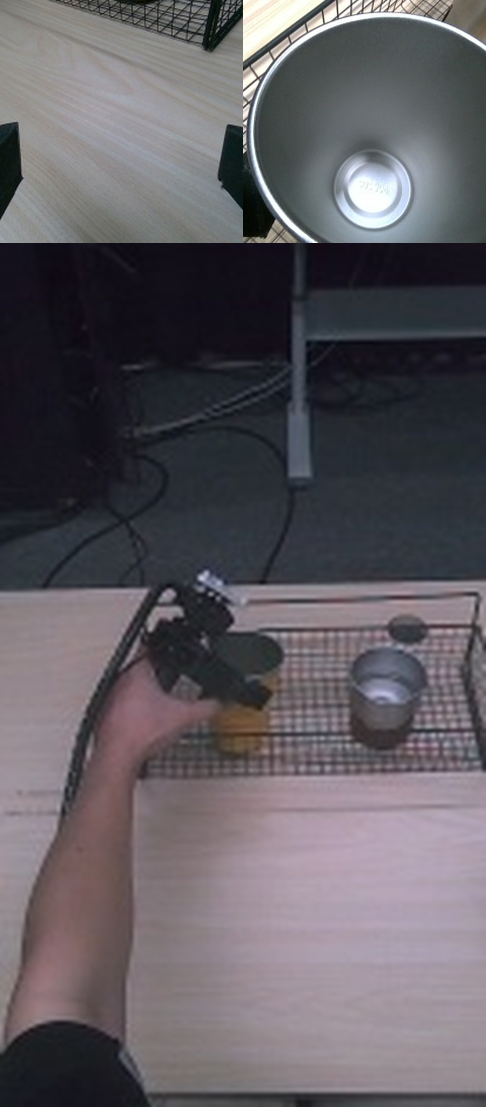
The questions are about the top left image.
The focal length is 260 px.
Check: the tabletop at <81, 94> nearer than 0.3 metres to camera?
Options: Yes | No
-> Yes
Please report the distance between the lens and pixel <149, 242>.
Options: 0.07 metres | 0.12 metres
-> 0.12 metres
Next, the distance between the tabletop at <81, 94> and pixel <193, 20>.
Options: 0.26 metres | 0.12 metres
-> 0.12 metres
Say whether pixel <107, 165> is located less than 0.082 metres from the camera that shot this.
Options: Yes | No
-> No
